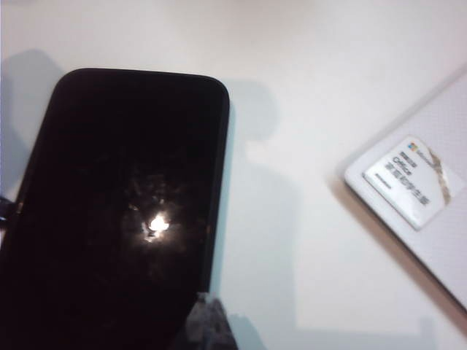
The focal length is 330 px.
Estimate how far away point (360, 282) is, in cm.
12.9
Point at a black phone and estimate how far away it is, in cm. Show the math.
Position in the image: (117, 219)
Edges: (9, 209), (217, 209)
Size in the image = 217 - 9 = 208 px
True size ≈ 8.4 cm
Distance from the camera = focal length · true size / size in the image = 330 · 8.4 / 208 = 13.3 cm
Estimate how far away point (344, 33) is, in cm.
16.7
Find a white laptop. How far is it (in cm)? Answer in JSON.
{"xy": [416, 211], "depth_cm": 13.0}
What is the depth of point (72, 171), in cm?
13.6
